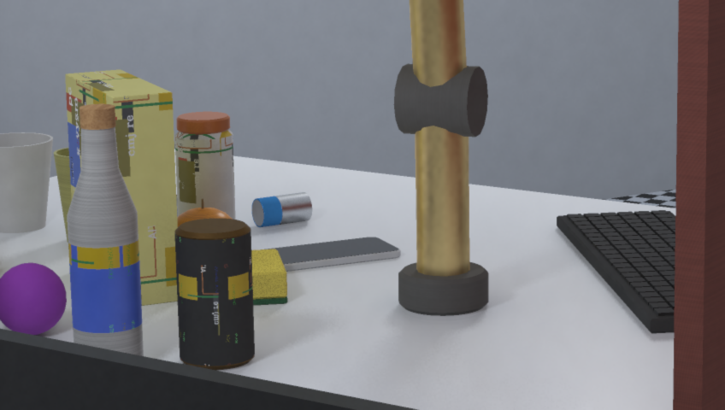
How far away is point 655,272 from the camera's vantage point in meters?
2.01

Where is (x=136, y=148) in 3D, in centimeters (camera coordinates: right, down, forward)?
(-21.6, -5.4, 195.7)

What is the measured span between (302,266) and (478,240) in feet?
0.73

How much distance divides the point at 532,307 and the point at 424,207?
0.14m

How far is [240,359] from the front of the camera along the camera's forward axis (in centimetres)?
178.1

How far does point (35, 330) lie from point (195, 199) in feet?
1.06

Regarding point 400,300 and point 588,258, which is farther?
point 588,258

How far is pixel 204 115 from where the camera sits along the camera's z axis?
2164mm

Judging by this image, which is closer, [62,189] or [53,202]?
[62,189]

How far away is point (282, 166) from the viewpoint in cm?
265.3

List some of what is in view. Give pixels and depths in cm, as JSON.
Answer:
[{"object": "ball", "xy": [31, 298], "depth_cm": 186.2}, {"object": "battery", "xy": [281, 209], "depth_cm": 230.5}]

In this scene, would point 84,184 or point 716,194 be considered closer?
point 716,194

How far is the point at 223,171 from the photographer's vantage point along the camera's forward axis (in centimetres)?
215.4

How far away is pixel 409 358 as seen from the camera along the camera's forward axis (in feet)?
5.91

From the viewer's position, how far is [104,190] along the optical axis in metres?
1.74

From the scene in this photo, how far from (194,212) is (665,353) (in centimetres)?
53.4

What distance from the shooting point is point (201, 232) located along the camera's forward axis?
1754mm

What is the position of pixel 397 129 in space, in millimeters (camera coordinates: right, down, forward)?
(87, -191, 5182)
